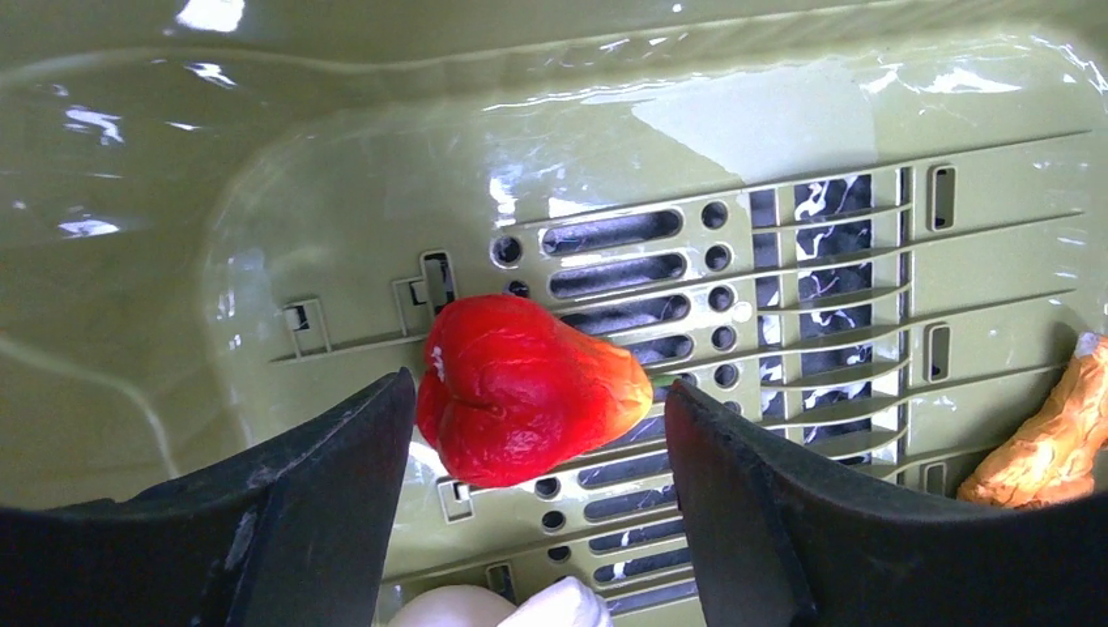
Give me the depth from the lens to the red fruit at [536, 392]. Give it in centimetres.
Roughly 15.3 cm.
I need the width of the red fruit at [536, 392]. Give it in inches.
Roughly 2.4 in.
